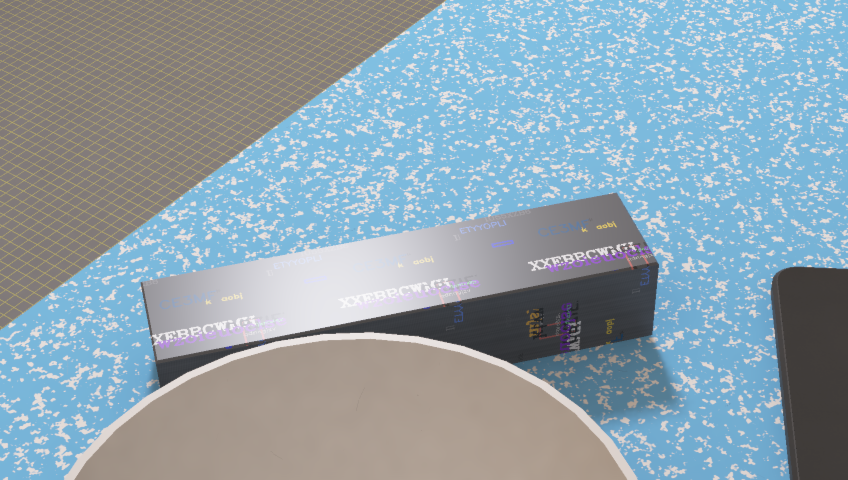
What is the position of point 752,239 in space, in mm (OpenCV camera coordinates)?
(134, 0, 634)

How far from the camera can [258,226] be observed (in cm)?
64.9

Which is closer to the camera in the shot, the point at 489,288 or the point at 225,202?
the point at 489,288

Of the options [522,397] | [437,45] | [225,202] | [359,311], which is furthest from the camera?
[437,45]

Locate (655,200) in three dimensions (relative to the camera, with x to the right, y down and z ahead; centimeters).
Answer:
(9.7, -1.7, 65.5)

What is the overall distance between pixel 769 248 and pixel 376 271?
169mm

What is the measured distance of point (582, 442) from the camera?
0.489 meters

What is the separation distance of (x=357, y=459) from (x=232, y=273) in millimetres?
90

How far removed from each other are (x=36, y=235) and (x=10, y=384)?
1100mm

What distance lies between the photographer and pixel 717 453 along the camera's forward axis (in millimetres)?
546

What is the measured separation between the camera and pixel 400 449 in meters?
0.525

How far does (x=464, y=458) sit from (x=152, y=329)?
0.394 ft

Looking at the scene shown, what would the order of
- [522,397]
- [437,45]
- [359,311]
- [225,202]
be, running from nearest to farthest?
[522,397]
[359,311]
[225,202]
[437,45]

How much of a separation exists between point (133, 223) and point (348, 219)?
3.437 ft

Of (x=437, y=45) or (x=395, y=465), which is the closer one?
(x=395, y=465)

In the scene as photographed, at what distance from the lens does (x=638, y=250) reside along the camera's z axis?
0.574 metres

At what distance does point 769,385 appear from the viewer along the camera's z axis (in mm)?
571

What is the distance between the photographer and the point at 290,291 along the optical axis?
0.562 m

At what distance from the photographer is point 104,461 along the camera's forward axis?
1.594ft

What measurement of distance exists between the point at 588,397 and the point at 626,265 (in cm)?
5.0

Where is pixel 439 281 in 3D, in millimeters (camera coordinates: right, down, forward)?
(6, 15, 564)

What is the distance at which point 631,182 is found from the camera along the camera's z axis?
2.183 feet

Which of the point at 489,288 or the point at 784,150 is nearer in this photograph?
the point at 489,288
